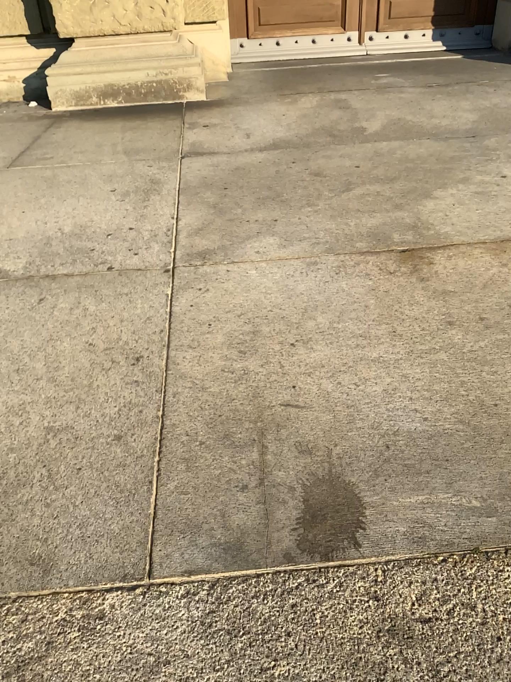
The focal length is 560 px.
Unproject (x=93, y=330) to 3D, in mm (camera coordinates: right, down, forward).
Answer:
(-561, -12, 1964)

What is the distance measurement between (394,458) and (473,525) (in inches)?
9.6

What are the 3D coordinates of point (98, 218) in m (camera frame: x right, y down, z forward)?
(-0.76, -0.56, 2.75)

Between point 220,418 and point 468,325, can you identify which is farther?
point 468,325

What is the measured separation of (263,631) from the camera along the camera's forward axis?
1.09m

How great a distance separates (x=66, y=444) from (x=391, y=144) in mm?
2837

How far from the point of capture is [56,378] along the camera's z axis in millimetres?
1755

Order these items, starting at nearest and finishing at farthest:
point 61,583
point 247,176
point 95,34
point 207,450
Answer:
point 61,583
point 207,450
point 247,176
point 95,34

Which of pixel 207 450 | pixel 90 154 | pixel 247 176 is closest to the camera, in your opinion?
pixel 207 450

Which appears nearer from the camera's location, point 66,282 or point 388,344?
point 388,344

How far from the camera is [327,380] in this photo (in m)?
1.68

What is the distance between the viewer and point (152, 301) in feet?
6.91

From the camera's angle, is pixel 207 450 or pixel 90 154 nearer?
pixel 207 450

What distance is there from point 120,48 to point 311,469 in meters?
4.14

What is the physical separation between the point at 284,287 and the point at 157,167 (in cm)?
158

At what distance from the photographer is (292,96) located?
4.78m

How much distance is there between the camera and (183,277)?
2.24m

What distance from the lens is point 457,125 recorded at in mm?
3811

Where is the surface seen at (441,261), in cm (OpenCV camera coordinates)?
(75, -29, 225)

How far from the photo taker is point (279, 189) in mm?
2955

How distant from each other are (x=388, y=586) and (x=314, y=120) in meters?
3.58

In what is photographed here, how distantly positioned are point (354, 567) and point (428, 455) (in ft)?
1.27

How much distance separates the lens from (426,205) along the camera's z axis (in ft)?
8.87
